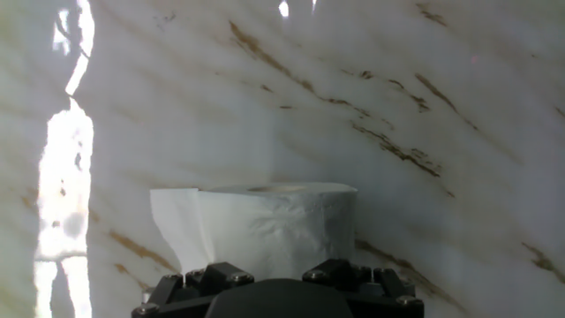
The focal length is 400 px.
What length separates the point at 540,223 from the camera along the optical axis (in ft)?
1.152

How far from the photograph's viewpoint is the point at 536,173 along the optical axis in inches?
13.80

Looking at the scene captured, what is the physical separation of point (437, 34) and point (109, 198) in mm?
329

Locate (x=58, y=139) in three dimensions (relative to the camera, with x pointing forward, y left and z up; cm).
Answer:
(36.8, 20.8, 1.5)

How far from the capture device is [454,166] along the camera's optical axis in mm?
353

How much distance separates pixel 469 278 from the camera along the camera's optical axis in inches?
13.94

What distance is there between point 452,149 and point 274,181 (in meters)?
0.160

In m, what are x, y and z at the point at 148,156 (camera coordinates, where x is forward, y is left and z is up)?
(0.364, 0.125, -0.001)

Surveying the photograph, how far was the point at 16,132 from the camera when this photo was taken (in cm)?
36.9

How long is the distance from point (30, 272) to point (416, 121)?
1.243 feet

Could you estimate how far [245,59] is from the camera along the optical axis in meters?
0.360

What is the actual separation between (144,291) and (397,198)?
24.5 centimetres

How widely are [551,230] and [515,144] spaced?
82 mm

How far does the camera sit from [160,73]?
1.191 ft

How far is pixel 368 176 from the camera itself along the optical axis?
357 mm

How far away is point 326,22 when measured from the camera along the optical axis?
35.6cm

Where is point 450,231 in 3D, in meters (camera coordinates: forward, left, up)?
(0.354, -0.146, -0.068)

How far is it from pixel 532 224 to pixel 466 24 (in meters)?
0.185
